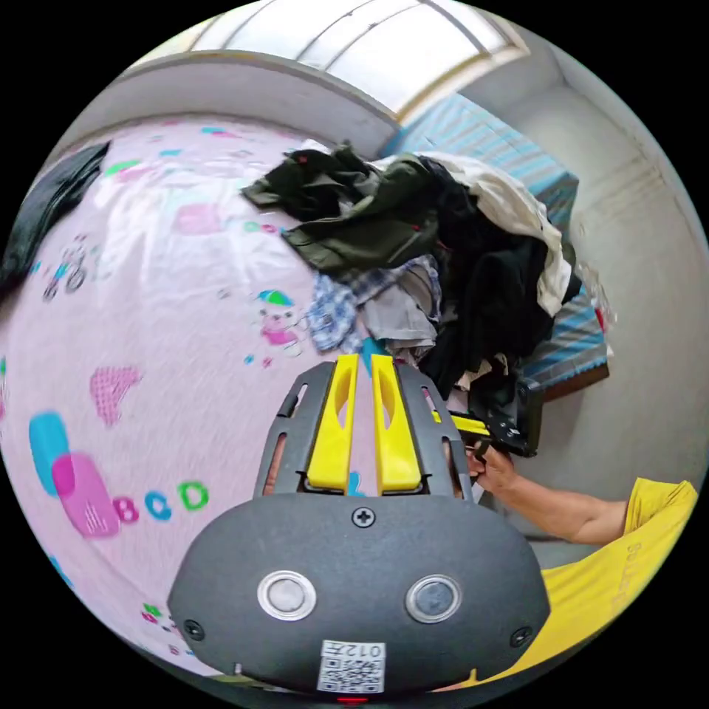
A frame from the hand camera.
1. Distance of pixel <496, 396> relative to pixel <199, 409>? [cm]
72.4 cm.
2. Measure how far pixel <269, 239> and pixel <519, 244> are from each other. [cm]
57.6 cm.
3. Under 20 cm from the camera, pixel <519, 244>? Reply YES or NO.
NO.
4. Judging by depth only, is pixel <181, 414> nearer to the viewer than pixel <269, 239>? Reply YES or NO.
YES.
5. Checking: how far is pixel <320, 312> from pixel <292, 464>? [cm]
30.2 cm.
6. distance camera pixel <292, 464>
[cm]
6.5 cm.
